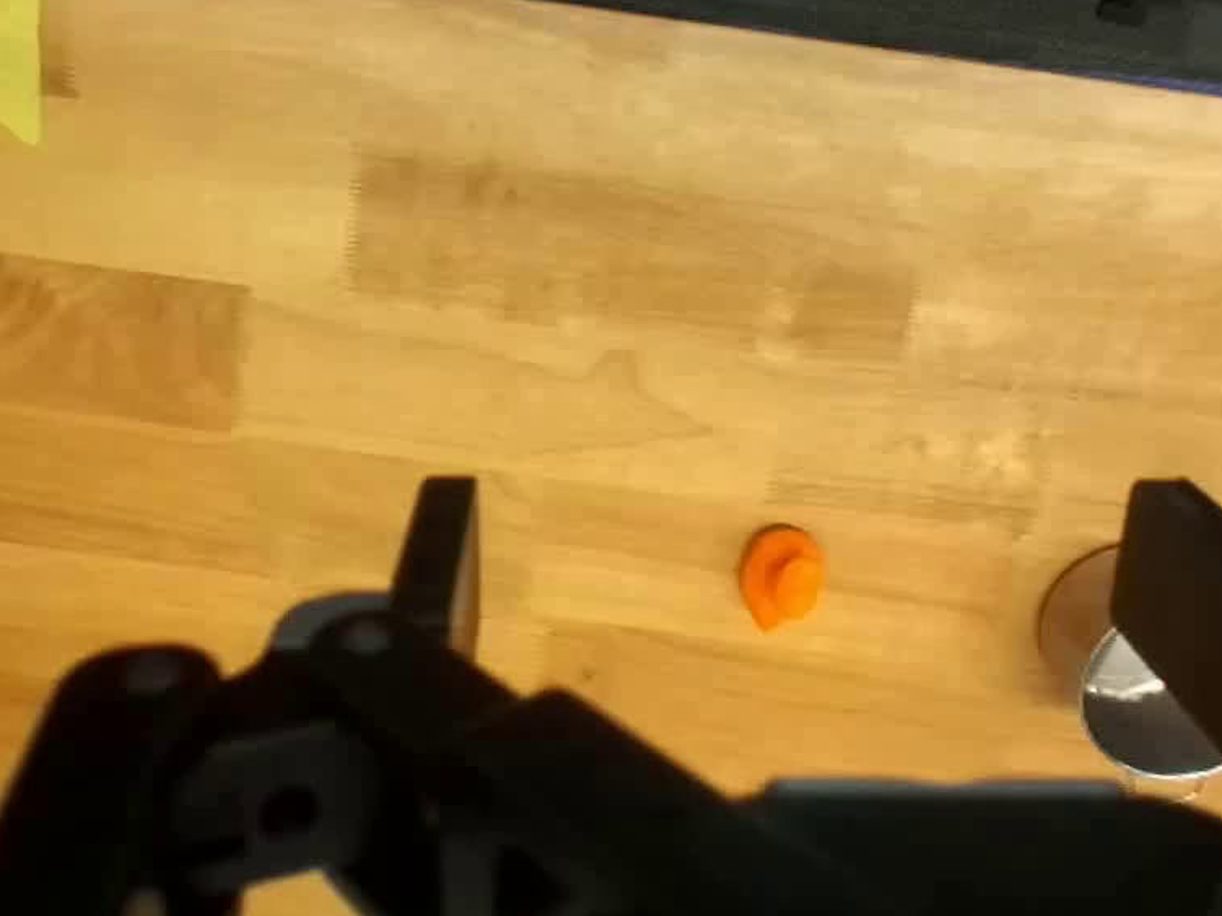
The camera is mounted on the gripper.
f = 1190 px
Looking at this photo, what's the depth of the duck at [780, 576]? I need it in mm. It's 588 mm away.
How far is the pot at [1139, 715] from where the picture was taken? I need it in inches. 23.8 in, roughly.
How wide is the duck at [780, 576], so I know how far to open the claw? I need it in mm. That'd be about 44 mm.
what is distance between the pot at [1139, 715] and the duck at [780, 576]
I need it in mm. Just about 199 mm.
